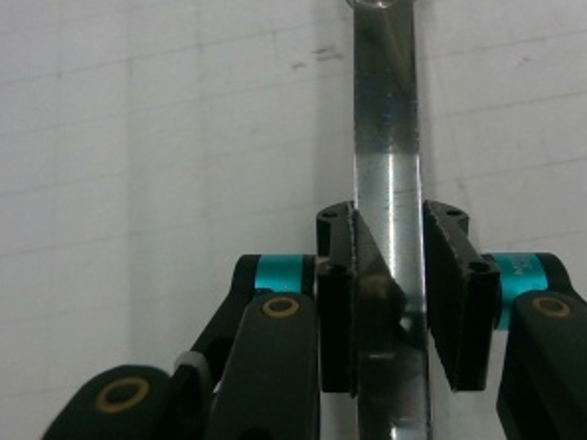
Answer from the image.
how far away is the spot at pixel (145, 160) from the camera in this shot
Report lengths in mm. Roughly is fine. Reply in plain English.
=> The photo places the spot at pixel (145, 160) at a depth of 133 millimetres.
how far away is the spot at pixel (439, 283) from the camera in this shot
Report lengths in mm. Roughly is fine. Reply in plain English.
=> The photo places the spot at pixel (439, 283) at a depth of 79 millimetres.
how far away is the spot at pixel (95, 437) from the camera in this shot
Report lengths in mm. Roughly is fine. Reply in plain English.
=> The photo places the spot at pixel (95, 437) at a depth of 48 millimetres.
how far away is the spot at pixel (479, 389) from the camera in this shot
Report lengths in mm. Roughly is fine. Reply in plain English.
=> The photo places the spot at pixel (479, 389) at a depth of 72 millimetres.
